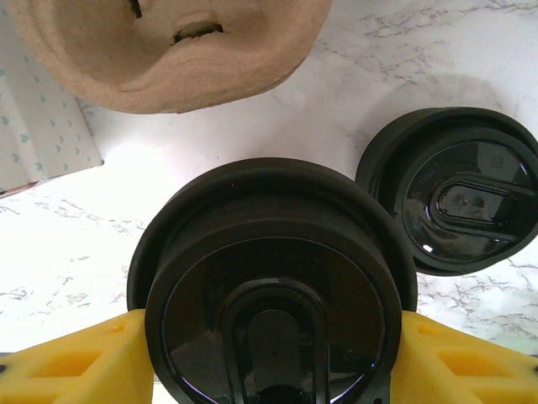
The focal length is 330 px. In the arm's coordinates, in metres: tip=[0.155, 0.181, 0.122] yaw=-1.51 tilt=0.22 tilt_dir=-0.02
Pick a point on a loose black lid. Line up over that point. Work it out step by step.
Loose black lid: pixel (453, 188)
Spot straight below the gripper: (270, 330)
Error right in the picture ~ 0.089 m
Error up in the picture ~ 0.027 m
Picture right, in the arm's axes = (cos(yaw), sin(yaw)) = (cos(-1.51), sin(-1.51)) = (0.061, -0.998)
Picture up, in the arm's axes = (-sin(yaw), cos(yaw)) = (0.998, 0.061)
Move = error right * picture right + error up * picture up = 0.089 * (0.061, -0.998) + 0.027 * (0.998, 0.061) = (0.032, -0.087) m
New position = tip + move = (0.155, 0.181) + (0.032, -0.087) = (0.187, 0.094) m
Distance to move = sqrt(0.032**2 + (-0.087)**2) = 0.093 m
Lined up before the move (within 0.02 m)? 0.093 >= 0.02, so no
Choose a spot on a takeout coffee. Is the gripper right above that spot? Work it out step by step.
Takeout coffee: pixel (273, 277)
Spot straight below the gripper: (270, 330)
Error right in the picture ~ 0.000 m
Error up in the picture ~ 0.021 m
Picture right, in the arm's axes = (cos(yaw), sin(yaw)) = (cos(-1.51), sin(-1.51)) = (0.061, -0.998)
Picture up, in the arm's axes = (-sin(yaw), cos(yaw)) = (0.998, 0.061)
Move = error right * picture right + error up * picture up = 0.000 * (0.061, -0.998) + 0.021 * (0.998, 0.061) = (0.021, 0.001) m
New position = tip + move = (0.155, 0.181) + (0.021, 0.001) = (0.176, 0.182) m
Distance to move = sqrt(0.021**2 + 0.001**2) = 0.021 m
Lined up (within 0.02 m)? 0.021 >= 0.02, so no
